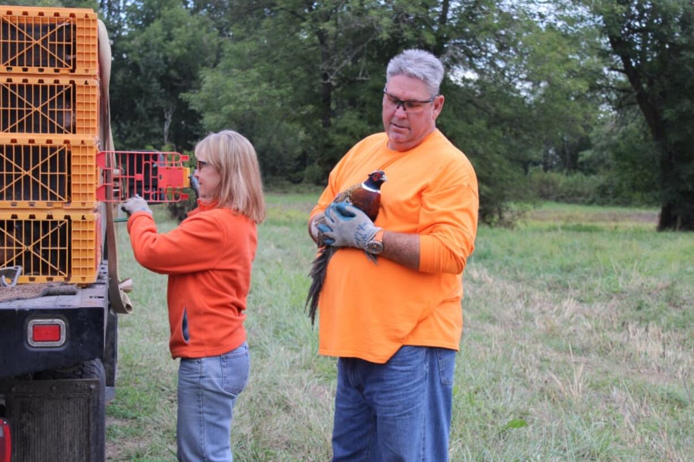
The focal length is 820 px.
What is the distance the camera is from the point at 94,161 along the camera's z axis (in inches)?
141

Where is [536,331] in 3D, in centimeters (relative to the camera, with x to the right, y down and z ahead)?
(189, 100, 823)

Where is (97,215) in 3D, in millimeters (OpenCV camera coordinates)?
(-1149, -70, 3799)

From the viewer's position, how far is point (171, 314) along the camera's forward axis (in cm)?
357

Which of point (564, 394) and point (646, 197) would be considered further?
point (646, 197)

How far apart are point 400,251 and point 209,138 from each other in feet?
3.48

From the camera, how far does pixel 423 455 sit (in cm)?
317

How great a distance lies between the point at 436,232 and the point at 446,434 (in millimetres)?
819

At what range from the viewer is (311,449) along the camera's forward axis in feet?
15.5

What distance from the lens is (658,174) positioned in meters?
27.4

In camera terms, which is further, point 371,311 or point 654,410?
point 654,410

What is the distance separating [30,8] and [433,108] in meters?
1.81

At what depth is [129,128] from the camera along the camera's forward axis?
44.6m

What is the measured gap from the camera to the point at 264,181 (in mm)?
51531

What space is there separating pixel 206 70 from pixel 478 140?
38.1 feet

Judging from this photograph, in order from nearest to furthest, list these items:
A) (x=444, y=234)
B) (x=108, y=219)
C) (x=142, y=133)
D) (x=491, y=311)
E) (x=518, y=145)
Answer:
(x=444, y=234)
(x=108, y=219)
(x=491, y=311)
(x=518, y=145)
(x=142, y=133)

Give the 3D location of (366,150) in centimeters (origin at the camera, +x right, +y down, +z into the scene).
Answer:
(8, -34, 349)

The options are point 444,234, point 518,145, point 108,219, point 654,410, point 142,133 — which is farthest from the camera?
point 142,133

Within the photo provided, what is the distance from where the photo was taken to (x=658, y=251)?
13.9 metres

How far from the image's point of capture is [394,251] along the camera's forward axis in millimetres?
3035

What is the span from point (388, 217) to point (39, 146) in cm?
156

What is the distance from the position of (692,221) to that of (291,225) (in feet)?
42.7

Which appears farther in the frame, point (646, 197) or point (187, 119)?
point (187, 119)
